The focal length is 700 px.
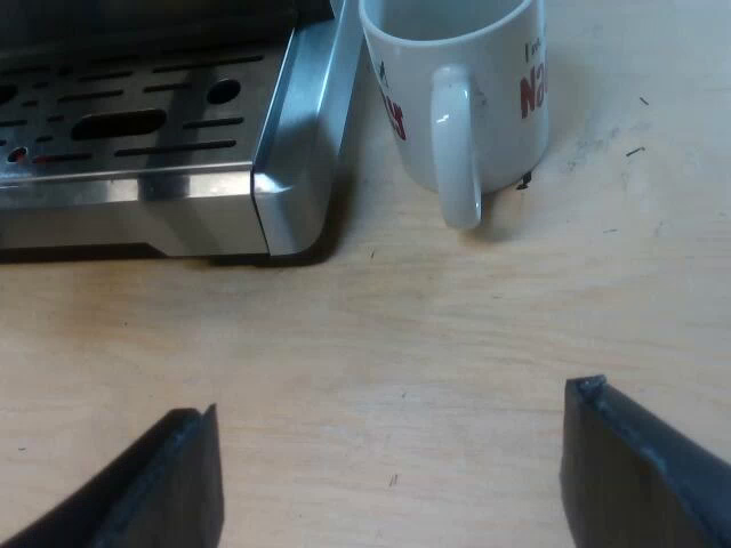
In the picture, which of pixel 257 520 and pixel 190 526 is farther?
pixel 257 520

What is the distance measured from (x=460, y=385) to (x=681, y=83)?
0.677ft

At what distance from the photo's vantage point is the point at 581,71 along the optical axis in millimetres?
393

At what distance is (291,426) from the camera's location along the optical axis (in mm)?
307

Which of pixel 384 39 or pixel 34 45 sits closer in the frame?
pixel 384 39

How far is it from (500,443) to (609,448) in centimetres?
18.9

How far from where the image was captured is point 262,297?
0.352m

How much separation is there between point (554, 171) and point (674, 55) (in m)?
0.102

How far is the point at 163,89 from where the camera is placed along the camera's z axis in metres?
0.375

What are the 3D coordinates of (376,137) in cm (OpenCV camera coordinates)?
(0.0, -8.6, 40.0)

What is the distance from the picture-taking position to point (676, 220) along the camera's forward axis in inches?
12.72

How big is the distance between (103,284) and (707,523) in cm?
36.1

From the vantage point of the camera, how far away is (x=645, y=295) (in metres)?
0.305

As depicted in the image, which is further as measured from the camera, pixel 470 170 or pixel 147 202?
pixel 147 202

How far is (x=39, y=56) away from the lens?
424mm

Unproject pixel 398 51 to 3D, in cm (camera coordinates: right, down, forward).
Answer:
(0.9, -9.9, 29.4)

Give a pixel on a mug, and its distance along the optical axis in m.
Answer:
(468, 91), 0.285 m

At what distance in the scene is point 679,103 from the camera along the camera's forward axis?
14.27 inches
